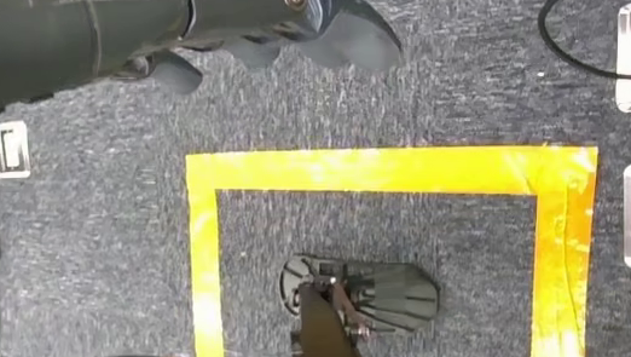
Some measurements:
I'm wondering how far point 476,55 is from the floor located at 474,80. [centimeters] Answer in JSON. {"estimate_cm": 2.9}
From the camera, how far is the floor located at 474,80? [centimeters] Answer in JSON. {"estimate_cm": 63.3}
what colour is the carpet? speckled grey
checking depth order, point 318,90 or point 582,264 nearer the camera? Answer in JSON. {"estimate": "point 582,264"}
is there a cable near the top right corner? yes, a thin cable curves in there.
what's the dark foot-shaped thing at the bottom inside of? the taped outline
